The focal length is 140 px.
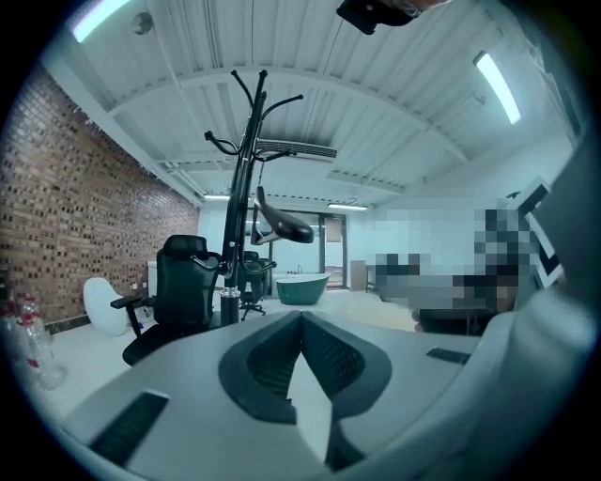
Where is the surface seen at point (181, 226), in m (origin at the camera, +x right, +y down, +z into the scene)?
(-5.980, -0.257, 5.808)

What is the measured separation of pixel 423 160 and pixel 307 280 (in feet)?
23.033

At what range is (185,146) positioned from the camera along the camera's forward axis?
3624 mm

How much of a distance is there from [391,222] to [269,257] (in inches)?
300.87

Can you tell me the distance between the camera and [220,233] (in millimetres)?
7760

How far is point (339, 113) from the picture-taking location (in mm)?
3049

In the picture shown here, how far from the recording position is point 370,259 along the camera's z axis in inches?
357.22

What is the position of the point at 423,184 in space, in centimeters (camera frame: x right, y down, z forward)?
(591.7, -234.6, 564.1)

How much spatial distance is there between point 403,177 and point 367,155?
2.626 metres

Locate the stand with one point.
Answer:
(246, 161)

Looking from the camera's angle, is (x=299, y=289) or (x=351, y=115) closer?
(x=351, y=115)

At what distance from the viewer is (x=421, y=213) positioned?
19.076 ft

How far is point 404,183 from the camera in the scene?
20.644 feet

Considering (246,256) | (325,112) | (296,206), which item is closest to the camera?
(325,112)

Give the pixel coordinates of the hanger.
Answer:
[283,224]

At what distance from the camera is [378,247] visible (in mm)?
8584

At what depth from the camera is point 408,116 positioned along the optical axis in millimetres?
2476

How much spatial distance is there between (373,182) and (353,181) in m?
1.133
